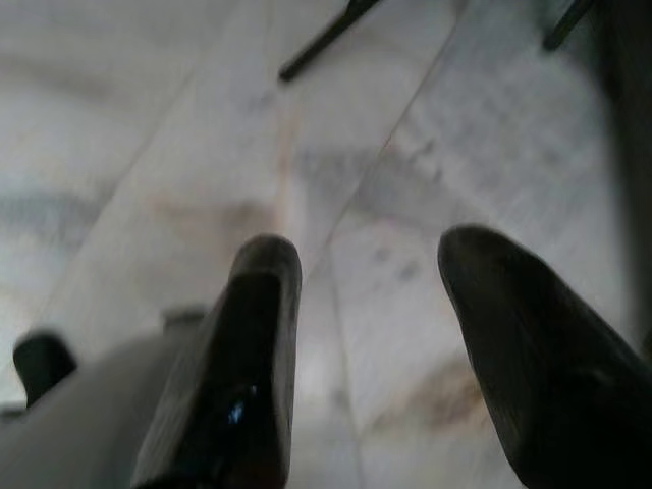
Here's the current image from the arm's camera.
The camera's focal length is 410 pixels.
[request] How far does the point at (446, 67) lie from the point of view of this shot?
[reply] about 0.667m
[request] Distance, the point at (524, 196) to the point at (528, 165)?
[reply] about 0.052m
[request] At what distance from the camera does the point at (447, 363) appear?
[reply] about 0.651m
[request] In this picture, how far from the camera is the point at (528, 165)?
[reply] about 0.675m
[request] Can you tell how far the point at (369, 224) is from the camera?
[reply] about 0.652m
